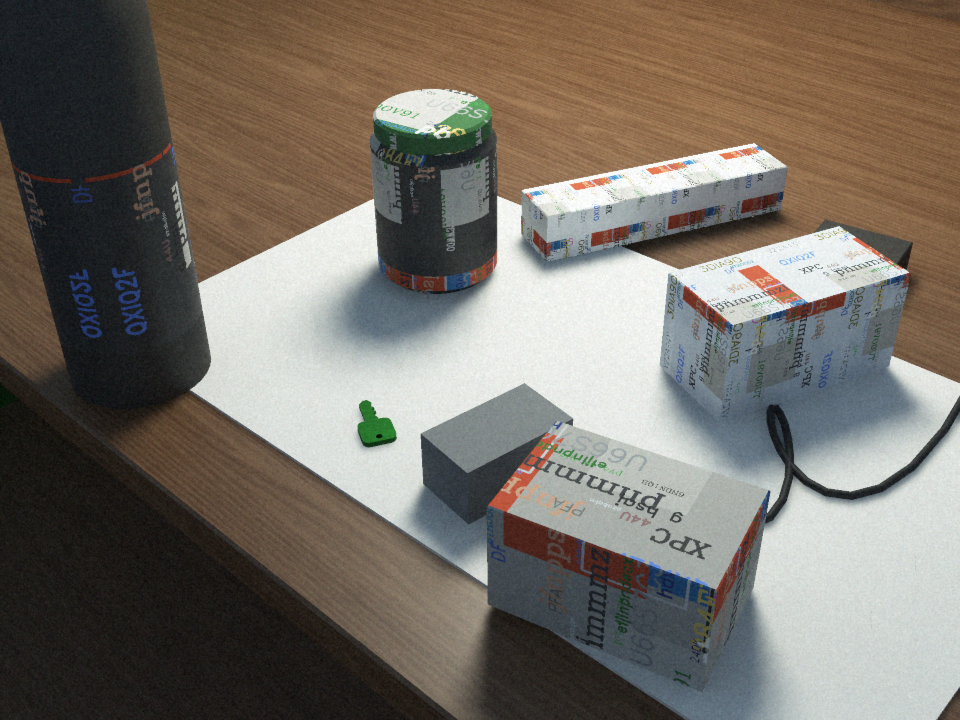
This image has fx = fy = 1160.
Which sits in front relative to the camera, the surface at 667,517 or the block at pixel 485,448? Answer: the surface at 667,517
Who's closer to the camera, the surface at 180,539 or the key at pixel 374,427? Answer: the key at pixel 374,427
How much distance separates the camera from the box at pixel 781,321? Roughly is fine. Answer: about 0.66m
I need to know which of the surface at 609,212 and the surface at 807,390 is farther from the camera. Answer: the surface at 609,212
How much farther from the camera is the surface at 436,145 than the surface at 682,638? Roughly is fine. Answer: about 0.23m
